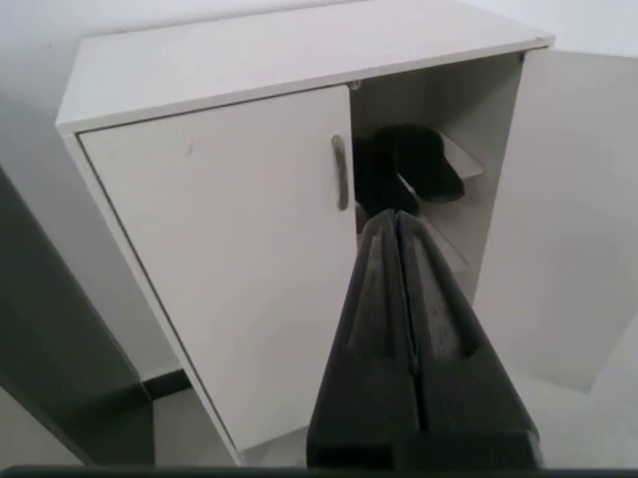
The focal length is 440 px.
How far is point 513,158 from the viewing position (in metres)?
0.627

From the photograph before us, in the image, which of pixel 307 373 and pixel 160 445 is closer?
pixel 307 373

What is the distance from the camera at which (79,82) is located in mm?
490

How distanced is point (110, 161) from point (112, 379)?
0.577 metres

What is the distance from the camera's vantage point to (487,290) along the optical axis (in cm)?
78.7

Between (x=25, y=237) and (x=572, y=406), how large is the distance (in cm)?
109.4

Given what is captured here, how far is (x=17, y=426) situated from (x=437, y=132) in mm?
768

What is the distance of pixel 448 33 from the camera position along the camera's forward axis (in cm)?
55.6

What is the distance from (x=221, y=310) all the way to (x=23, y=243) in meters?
0.315

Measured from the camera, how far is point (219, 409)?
739 mm

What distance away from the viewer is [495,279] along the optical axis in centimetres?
76.6

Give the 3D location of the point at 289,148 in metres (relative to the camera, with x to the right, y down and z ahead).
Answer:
(-0.033, -0.103, 0.494)

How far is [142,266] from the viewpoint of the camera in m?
0.535

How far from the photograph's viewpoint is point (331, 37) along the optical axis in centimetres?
54.8

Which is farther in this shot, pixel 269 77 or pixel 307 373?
pixel 307 373

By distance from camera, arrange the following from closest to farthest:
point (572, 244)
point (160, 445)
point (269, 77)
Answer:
point (269, 77)
point (572, 244)
point (160, 445)

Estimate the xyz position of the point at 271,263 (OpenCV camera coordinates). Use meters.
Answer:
(-0.062, 0.033, 0.584)
